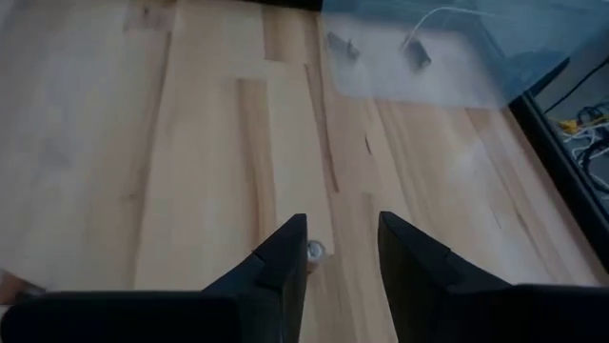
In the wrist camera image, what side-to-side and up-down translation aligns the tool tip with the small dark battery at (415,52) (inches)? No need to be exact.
Right: 4 inches and up: 2 inches.
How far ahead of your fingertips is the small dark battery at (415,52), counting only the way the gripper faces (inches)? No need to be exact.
Approx. 9 inches.
